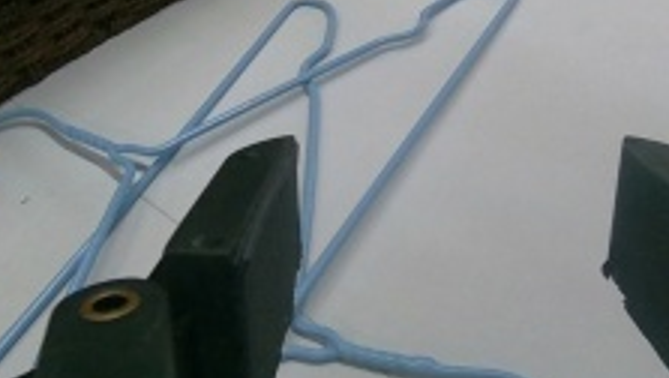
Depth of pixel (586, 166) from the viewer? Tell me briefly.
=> Close to 0.264 m.
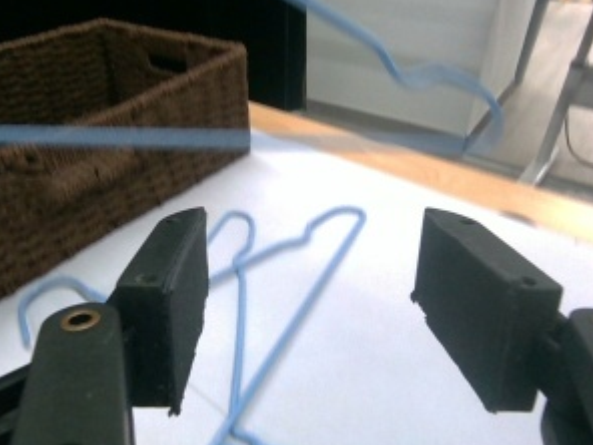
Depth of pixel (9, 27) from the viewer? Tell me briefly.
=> Close to 0.877 m.
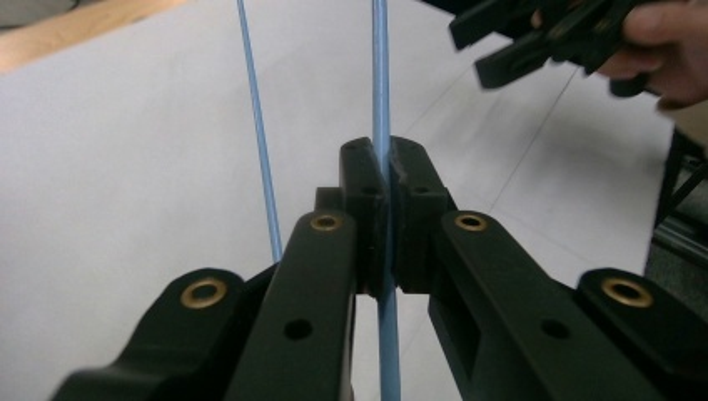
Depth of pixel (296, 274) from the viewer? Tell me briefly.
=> Close to 0.064 m.
